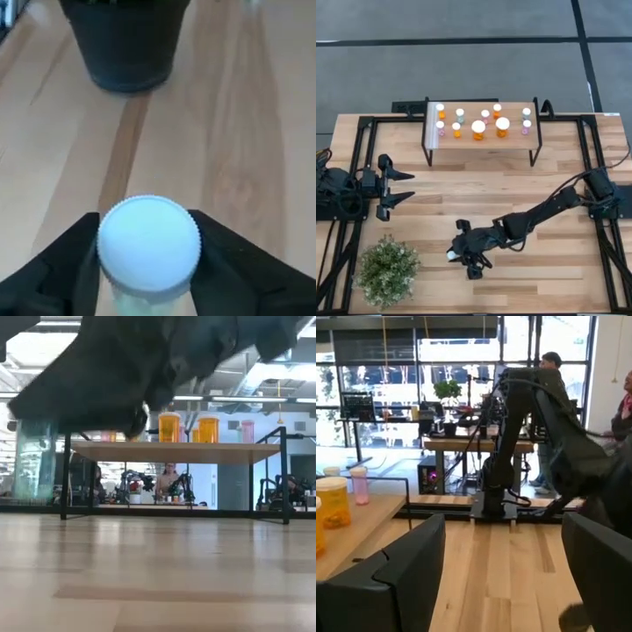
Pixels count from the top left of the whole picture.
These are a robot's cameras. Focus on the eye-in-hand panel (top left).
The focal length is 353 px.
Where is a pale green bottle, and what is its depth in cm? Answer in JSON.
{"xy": [148, 245], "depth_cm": 8.7}
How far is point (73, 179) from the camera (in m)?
0.221
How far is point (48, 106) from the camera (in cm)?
26.1
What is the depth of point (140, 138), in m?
0.234
